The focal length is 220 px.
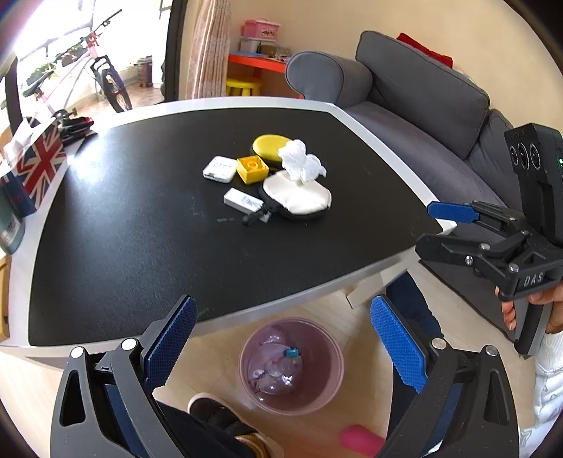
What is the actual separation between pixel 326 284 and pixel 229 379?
0.47 m

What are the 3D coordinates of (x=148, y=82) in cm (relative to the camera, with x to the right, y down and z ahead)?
(-148.3, -171.7, 153.7)

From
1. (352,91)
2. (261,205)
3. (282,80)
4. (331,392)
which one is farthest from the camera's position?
(282,80)

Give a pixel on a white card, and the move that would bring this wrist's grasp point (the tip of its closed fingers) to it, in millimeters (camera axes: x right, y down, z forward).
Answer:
(220, 169), offset (-84, -127, 138)

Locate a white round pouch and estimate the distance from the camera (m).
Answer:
[297,197], 0.253 m

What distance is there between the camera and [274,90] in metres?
1.38

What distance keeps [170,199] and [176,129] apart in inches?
7.80

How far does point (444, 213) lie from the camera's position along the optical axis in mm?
178

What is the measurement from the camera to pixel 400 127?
2.348 feet

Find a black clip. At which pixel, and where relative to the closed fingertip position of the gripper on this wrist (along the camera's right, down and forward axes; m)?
[253, 218], offset (-0.032, -0.057, 0.093)

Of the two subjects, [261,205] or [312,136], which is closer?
[261,205]

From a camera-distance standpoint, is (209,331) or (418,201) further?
(418,201)

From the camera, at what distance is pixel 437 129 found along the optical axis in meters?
0.80

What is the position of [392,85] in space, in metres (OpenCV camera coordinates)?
(0.559, -0.792, 0.796)

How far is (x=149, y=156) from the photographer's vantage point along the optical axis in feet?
0.90

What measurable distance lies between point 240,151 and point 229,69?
141.5 centimetres

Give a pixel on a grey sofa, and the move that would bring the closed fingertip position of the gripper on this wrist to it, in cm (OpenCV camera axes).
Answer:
(422, 106), offset (70.2, -70.9, 64.1)

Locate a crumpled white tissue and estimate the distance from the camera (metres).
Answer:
(301,163), 0.260 metres

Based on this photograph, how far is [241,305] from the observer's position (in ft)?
0.59

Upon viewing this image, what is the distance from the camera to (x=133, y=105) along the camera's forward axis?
1280 mm

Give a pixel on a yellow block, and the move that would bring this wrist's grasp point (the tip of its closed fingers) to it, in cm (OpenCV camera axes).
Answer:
(252, 170), offset (-4.0, -12.3, 13.4)

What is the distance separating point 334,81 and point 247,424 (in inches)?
40.92

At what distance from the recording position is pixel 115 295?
0.15 metres
